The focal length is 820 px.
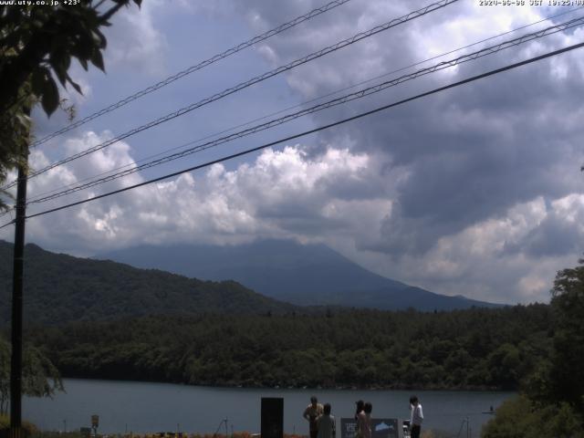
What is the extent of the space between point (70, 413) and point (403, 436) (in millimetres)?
39239

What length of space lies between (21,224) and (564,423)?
47.3 feet

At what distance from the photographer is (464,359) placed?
79.0 m

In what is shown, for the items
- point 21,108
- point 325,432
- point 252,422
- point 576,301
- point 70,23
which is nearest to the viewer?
point 70,23

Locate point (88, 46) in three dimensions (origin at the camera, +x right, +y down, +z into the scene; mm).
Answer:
(-1127, -954, 4574)

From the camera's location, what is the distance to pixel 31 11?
5.54 metres

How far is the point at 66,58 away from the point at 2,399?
2676 centimetres

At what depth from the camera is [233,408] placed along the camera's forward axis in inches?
2301

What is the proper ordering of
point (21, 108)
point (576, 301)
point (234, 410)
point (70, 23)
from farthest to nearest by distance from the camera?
point (234, 410), point (576, 301), point (21, 108), point (70, 23)

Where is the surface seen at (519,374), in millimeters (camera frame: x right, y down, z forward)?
(17373, 11872, 62906)

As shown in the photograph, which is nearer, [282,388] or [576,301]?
[576,301]

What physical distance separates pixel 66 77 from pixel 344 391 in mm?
73487

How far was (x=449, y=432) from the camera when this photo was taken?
32.2m

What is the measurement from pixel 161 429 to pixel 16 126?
128 feet

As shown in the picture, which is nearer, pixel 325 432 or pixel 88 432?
pixel 325 432

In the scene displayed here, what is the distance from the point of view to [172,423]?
4694 cm

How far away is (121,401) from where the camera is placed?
219ft

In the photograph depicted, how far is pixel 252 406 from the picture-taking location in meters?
60.5

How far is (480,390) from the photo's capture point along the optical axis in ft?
248

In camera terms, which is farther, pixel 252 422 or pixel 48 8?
pixel 252 422

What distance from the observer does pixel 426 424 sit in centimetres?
4481

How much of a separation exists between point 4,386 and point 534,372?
57.7 feet

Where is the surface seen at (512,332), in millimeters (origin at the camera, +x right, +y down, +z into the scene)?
(19932, 10276, 74562)
